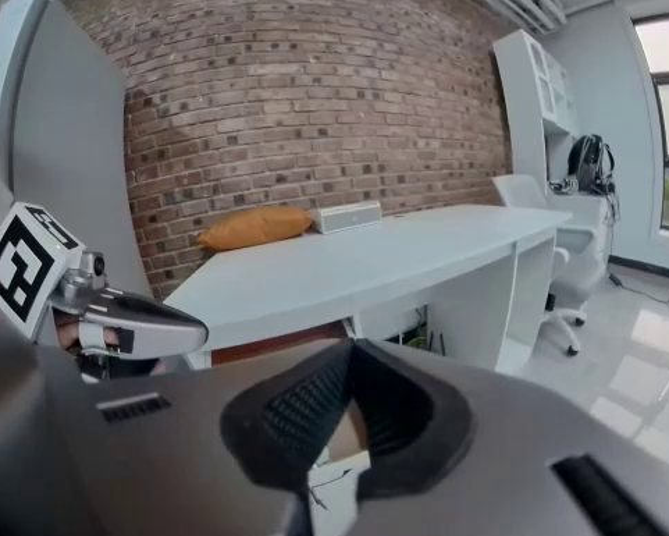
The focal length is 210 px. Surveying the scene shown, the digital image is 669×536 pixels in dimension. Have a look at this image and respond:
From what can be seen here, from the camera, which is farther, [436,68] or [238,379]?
[436,68]

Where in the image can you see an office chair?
(563,254)

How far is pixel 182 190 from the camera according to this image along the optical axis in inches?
26.85

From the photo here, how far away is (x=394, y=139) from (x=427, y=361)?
101.2 cm

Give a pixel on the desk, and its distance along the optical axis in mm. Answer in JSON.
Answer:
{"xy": [355, 254], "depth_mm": 467}

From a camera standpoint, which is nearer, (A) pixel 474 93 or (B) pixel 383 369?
(B) pixel 383 369

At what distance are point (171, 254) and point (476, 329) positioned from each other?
1248 mm

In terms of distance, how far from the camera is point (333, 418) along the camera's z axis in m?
0.10

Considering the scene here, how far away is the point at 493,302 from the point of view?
2.037 ft

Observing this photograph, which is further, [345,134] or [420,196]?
[420,196]

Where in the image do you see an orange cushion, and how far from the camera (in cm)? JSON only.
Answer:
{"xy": [255, 226], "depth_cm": 65.2}

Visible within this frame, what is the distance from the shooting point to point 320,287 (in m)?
0.33

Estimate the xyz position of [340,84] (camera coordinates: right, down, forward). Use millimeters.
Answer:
(5, -780, 693)

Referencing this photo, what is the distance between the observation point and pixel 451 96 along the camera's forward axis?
2.722 feet

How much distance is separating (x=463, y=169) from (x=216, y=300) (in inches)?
51.68

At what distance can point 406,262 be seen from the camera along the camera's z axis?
0.37m

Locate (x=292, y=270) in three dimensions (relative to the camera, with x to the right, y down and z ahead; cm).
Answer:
(-8.4, 0.6, 42.1)

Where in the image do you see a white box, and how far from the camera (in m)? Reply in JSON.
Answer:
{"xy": [348, 215], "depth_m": 0.719}

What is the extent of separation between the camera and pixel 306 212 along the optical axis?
0.69m

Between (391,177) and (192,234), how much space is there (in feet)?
2.92

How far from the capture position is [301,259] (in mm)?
483
